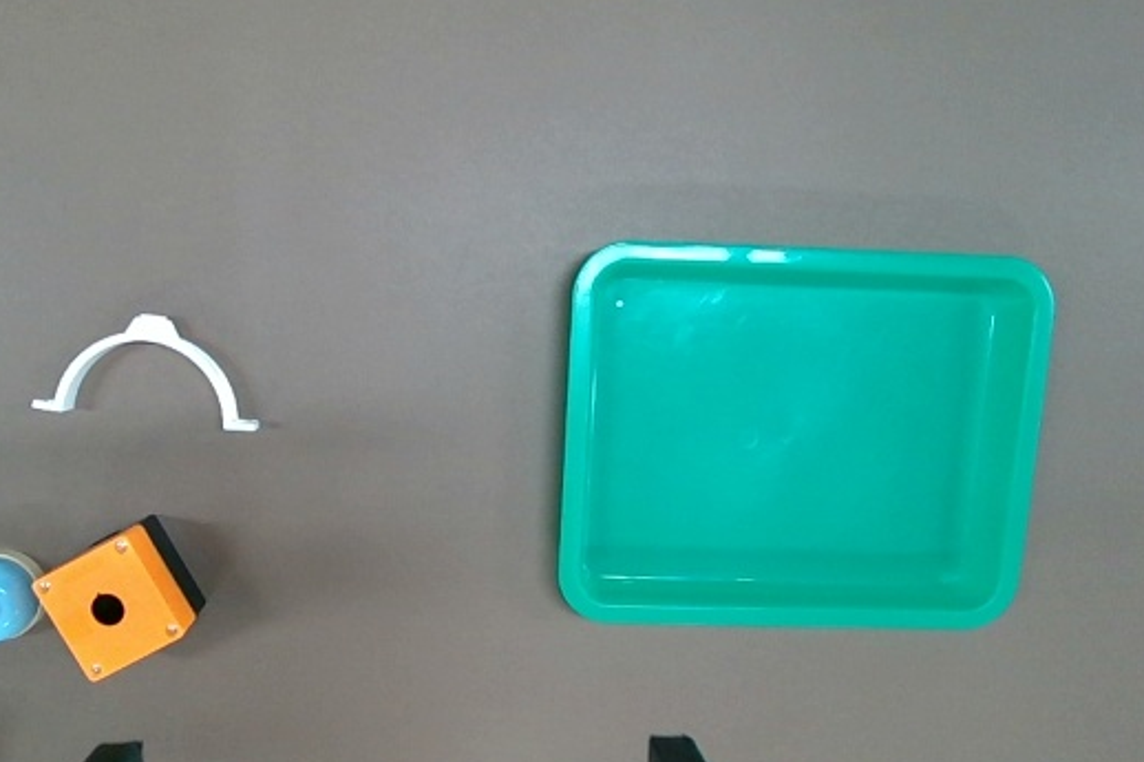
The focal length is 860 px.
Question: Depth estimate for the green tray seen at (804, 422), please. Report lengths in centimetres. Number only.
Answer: 61.3

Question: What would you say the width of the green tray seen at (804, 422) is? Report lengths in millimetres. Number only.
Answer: 333

